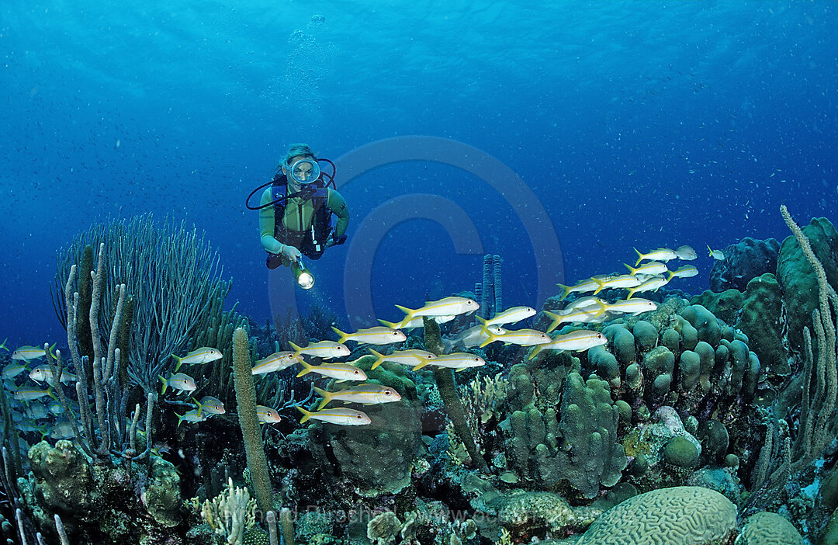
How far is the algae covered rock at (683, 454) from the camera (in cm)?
372.7
